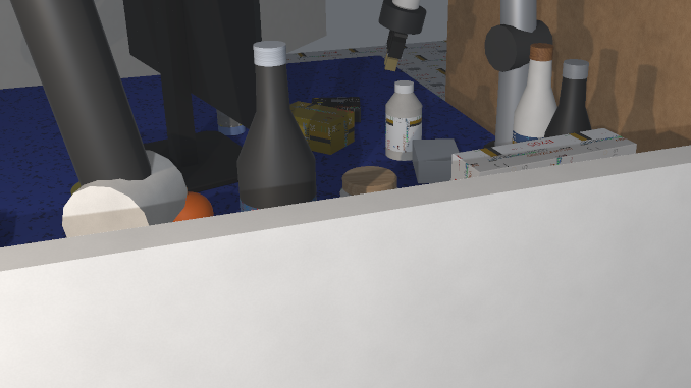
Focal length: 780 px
Operator: Looking at this photo, what's the depth of the bottle at 403,121? Use centimeters. Roughly is fine. Answer in JSON.
Robot: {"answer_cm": 123}
Operator: Which sits in front relative to the camera, the spot at 260,311 or the box at 324,126? Answer in JSON.
Robot: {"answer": "spot at 260,311"}
Operator: farther from camera: the spot at 150,46 than the monitor at 194,28? Answer in JSON.
Robot: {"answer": true}
Operator: Tell me whether the spot at 228,82 is closer to the camera than the spot at 395,89. Answer in JSON.
Robot: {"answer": true}
Operator: From this vantage point, how far off is the spot at 498,64? Use centimeters. Roughly is fine. Answer in JSON.
Robot: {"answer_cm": 113}
